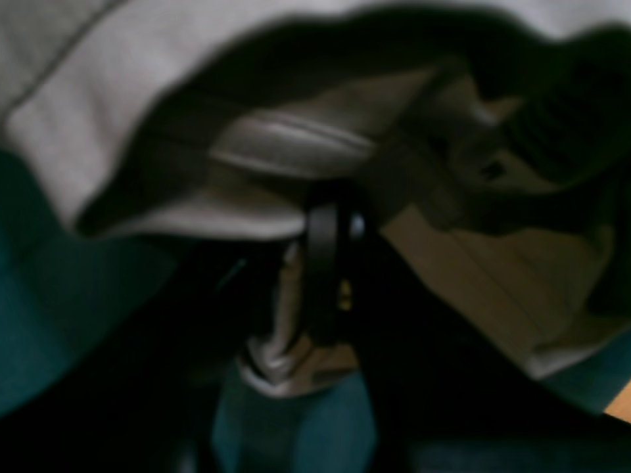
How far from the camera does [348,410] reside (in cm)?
13.4

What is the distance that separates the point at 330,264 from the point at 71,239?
79mm

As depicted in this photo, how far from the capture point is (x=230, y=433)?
12.8 cm

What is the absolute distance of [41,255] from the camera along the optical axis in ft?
0.343

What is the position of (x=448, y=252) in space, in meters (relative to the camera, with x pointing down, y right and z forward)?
(0.005, 0.043, 0.119)

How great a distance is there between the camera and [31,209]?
0.334 feet

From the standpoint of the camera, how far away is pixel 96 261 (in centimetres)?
10.8

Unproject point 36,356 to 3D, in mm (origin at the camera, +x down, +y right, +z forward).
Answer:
(39, -90, 111)

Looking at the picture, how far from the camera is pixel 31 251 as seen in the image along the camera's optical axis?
4.09 inches

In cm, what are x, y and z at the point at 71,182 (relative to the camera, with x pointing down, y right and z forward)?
(-1.1, -5.0, 7.1)

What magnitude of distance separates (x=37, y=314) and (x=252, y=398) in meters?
0.075

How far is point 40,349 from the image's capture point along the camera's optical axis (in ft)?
0.362

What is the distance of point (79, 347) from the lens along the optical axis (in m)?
0.112

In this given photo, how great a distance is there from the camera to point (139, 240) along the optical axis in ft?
0.356

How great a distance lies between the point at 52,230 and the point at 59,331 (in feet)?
0.107

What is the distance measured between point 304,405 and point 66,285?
9.0 centimetres

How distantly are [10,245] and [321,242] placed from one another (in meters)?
0.093
